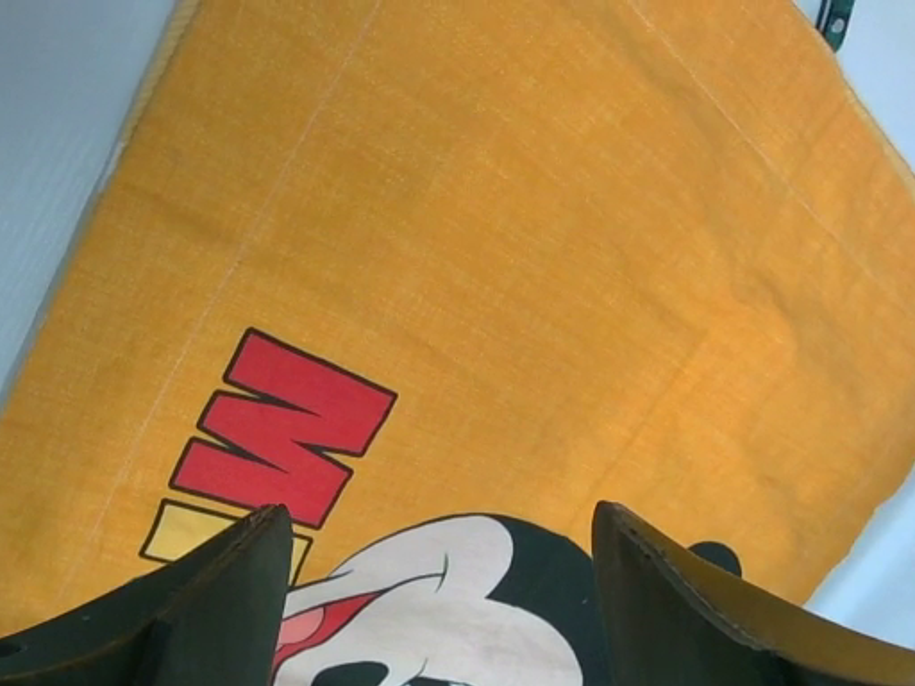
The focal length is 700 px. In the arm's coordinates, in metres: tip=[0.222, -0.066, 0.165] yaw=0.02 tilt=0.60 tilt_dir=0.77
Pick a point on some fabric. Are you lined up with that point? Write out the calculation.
Fabric: pixel (435, 276)
Going straight down, the gripper lands at: (267, 317)
Offset right in the picture ≈ 0.072 m
Offset up in the picture ≈ 0.008 m
Picture right, in the arm's axes = (cos(yaw), sin(yaw)) = (cos(0.02), sin(0.02)) = (1.000, 0.020)
Picture up, in the arm's axes = (-sin(yaw), cos(yaw)) = (-0.020, 1.000)
Move = offset right × picture right + offset up × picture up = 0.072 × (1.000, 0.020) + 0.008 × (-0.020, 1.000) = (0.072, 0.009) m
Target = tip + move = (0.222, -0.066) + (0.072, 0.009) = (0.294, -0.057) m
Distance to move = √(0.072² + 0.009²) = 0.073 m
Lined up (within 0.02 m)? 0.073 ≥ 0.02, so no
